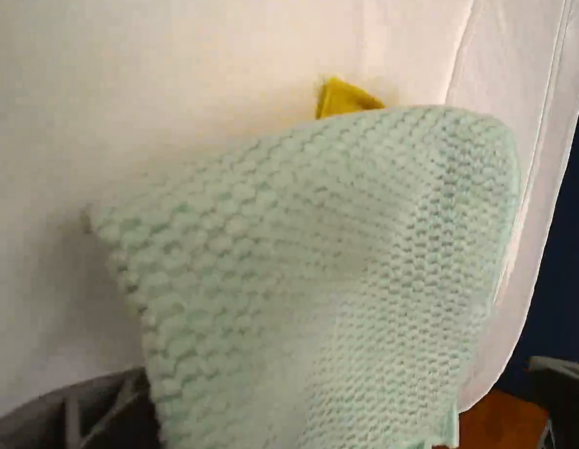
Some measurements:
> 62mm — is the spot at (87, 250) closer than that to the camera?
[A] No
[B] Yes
[A]
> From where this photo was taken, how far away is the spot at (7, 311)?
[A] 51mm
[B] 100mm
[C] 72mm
[B]
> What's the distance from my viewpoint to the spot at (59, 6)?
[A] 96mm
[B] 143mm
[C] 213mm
[A]
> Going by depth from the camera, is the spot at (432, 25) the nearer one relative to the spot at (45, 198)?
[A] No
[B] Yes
[A]
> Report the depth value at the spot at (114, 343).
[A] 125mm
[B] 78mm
[A]
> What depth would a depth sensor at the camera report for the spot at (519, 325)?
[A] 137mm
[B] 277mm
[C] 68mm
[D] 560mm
[D]
